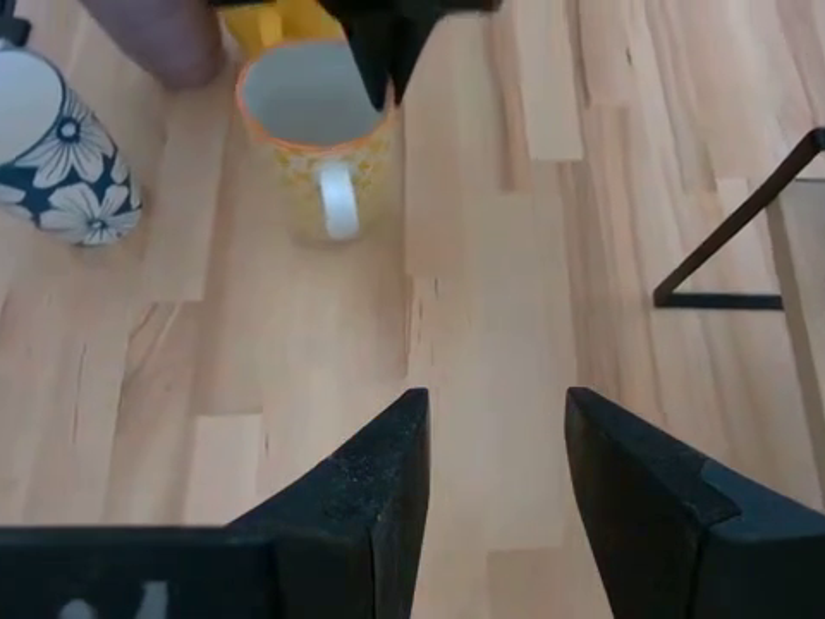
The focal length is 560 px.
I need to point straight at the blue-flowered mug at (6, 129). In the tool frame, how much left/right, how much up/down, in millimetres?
254 mm left / 43 mm up

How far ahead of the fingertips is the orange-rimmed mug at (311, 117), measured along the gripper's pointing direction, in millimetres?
264 mm

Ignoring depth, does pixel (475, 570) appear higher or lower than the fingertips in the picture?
lower

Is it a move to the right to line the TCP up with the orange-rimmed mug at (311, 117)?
nope

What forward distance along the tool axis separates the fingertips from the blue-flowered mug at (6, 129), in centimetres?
22.3 cm

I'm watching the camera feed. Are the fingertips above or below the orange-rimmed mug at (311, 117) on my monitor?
below

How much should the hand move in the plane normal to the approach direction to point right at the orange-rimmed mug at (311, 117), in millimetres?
94 mm left / 48 mm up

